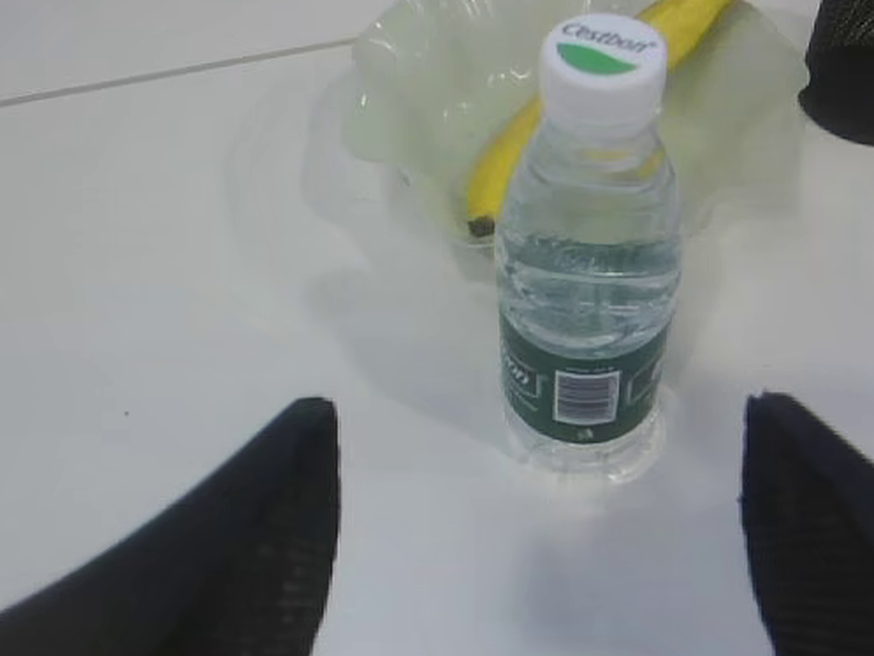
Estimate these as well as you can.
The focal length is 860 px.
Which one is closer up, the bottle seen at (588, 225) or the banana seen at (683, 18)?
The bottle is nearer.
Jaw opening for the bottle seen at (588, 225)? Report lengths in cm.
5.5 cm, roughly.
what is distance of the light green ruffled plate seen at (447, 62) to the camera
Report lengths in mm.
I'd say 453 mm.
